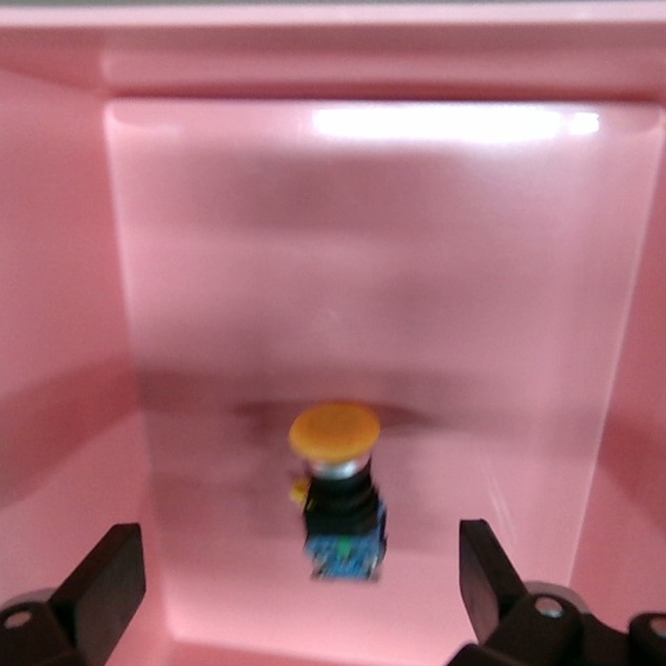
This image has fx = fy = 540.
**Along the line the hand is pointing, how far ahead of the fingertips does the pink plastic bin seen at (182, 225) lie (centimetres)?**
About 7.7 cm, forward only.

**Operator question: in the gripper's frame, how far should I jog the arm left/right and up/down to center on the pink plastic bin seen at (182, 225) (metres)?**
In the gripper frame, pointing the fingers straight at the pink plastic bin seen at (182, 225) calls for a shift of 0.055 m left and 0.098 m up.

